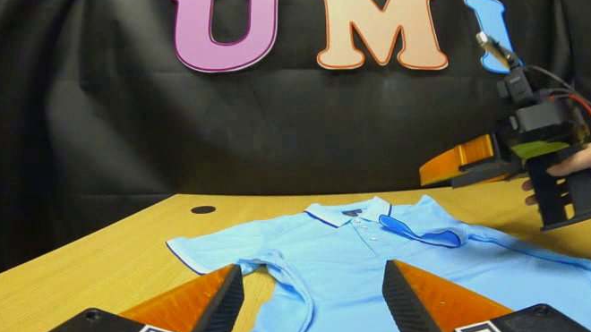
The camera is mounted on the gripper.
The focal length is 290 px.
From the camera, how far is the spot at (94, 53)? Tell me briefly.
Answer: I'd say 62.4 centimeters.
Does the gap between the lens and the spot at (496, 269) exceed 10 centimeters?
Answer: yes
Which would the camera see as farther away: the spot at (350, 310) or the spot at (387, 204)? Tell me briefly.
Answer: The spot at (387, 204) is the more distant one.
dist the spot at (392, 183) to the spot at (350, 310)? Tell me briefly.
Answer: They're about 52.3 centimeters apart.
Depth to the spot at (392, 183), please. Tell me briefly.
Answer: Roughly 69.1 centimeters from the viewpoint.
